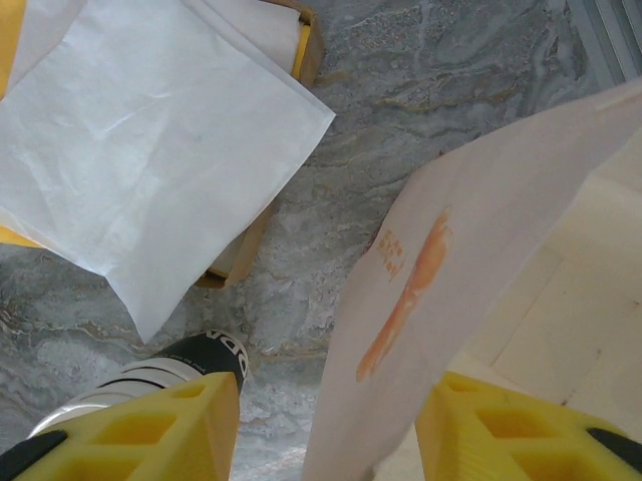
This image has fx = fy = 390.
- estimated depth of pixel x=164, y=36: 283 millimetres
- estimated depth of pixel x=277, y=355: 345 millimetres
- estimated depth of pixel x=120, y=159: 293 millimetres
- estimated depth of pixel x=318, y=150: 325 millimetres
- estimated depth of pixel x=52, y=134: 284 millimetres
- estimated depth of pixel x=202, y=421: 69 millimetres
